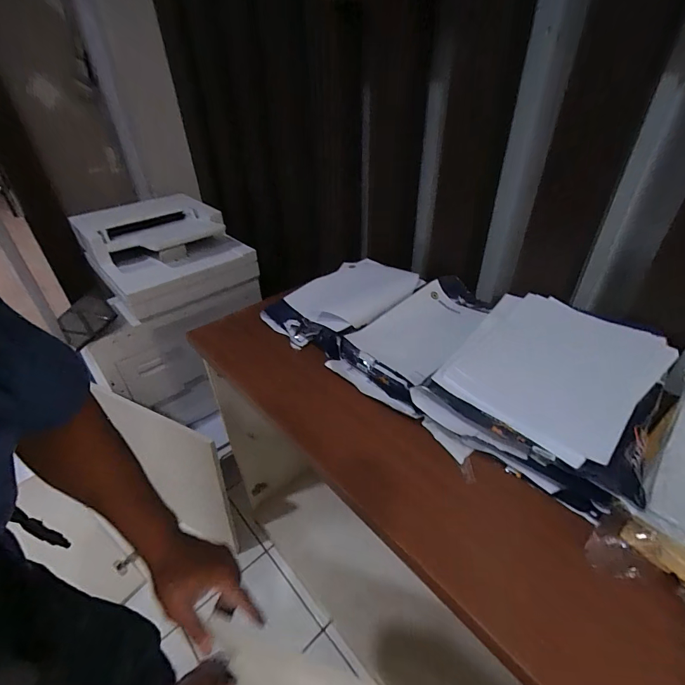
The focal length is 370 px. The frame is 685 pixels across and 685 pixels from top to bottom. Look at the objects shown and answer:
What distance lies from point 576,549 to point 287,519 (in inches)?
41.66

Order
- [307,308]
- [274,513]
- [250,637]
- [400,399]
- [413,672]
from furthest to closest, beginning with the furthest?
[274,513] → [250,637] → [413,672] → [307,308] → [400,399]

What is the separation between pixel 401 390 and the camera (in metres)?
0.63

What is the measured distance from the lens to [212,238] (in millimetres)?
1369

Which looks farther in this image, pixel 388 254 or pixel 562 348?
pixel 388 254

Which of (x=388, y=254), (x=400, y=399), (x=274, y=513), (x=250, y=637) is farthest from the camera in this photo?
(x=388, y=254)

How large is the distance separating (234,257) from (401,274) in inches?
25.46

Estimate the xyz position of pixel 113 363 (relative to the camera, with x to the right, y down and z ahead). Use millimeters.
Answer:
(-749, 70, 1213)

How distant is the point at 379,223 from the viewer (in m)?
1.48

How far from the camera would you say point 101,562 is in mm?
1204

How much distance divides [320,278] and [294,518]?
2.875 feet

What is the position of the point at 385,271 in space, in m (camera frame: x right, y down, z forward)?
(0.112, -0.182, 0.955)

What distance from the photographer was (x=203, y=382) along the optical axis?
1441 millimetres

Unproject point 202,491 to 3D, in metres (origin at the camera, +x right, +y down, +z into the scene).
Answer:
(-0.387, 0.410, 1.021)

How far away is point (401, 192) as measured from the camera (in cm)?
128.7

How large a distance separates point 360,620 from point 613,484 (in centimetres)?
92.3

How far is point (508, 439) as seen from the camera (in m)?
0.51

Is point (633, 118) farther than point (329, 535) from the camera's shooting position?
No

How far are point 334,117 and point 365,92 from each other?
0.496 feet

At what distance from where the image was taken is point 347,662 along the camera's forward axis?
3.283 feet

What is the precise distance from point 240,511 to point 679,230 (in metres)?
1.44

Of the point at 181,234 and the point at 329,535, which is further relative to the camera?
the point at 181,234

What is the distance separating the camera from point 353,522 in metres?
1.21
